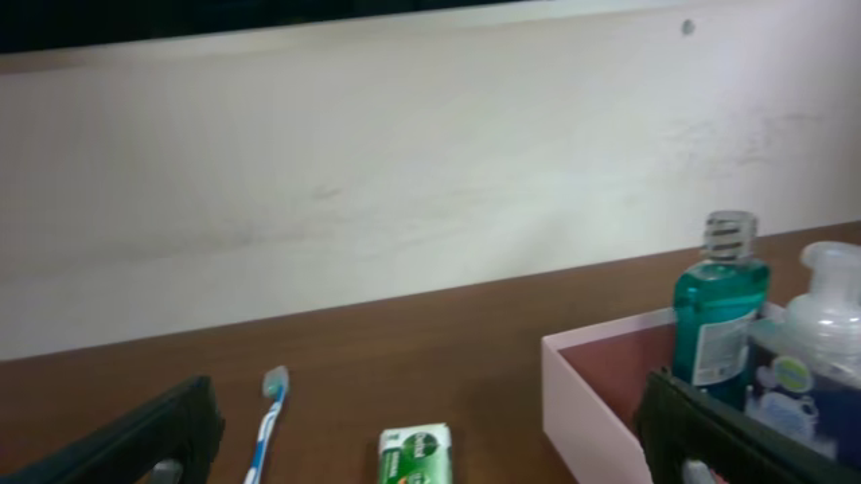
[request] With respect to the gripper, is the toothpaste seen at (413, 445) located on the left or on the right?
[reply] left
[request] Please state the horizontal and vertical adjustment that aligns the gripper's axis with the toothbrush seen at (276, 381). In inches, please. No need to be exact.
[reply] left by 6 inches; down by 10 inches
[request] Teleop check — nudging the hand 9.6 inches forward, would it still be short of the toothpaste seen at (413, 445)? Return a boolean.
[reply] false
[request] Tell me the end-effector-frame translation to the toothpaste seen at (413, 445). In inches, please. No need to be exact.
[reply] left by 1 inch; down by 8 inches; forward by 6 inches
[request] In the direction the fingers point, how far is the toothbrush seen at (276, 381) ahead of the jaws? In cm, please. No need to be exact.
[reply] about 28 centimetres
